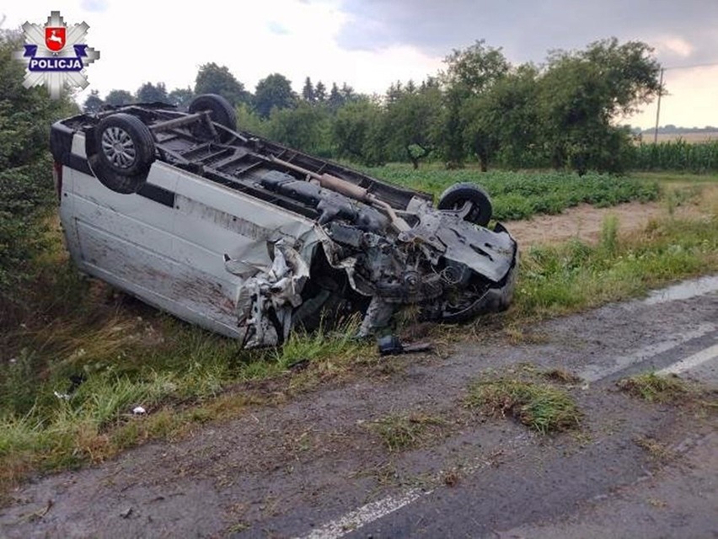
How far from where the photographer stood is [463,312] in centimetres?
527

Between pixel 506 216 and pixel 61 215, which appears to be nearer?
pixel 61 215

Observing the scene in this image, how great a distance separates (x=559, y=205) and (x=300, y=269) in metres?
11.1

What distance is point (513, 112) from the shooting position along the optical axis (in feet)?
95.0

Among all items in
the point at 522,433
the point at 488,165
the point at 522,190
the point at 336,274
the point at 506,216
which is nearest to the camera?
the point at 522,433

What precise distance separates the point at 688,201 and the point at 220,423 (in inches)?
619

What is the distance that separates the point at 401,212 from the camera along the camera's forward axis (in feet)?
19.7

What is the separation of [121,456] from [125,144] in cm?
342

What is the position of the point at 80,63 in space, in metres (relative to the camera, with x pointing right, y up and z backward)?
(-3.87, 2.86, -8.72)

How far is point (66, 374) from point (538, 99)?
24.7 meters

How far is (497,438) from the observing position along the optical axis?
10.6 ft

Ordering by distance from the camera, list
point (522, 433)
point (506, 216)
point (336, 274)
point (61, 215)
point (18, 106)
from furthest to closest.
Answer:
point (506, 216) > point (18, 106) > point (61, 215) > point (336, 274) > point (522, 433)

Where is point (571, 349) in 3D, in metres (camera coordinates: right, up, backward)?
(1.57, -0.59, -4.64)

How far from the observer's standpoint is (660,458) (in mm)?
3057

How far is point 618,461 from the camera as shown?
3027mm

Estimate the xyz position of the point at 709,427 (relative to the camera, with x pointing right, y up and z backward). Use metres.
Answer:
(1.89, -0.86, -3.40)

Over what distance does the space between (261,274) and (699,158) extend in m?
32.4

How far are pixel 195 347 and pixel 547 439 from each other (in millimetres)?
3439

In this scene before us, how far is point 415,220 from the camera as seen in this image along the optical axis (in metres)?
5.94

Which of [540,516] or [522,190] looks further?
[522,190]

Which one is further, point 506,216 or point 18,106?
point 506,216

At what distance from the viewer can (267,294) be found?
4.70 metres

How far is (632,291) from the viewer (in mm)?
6312
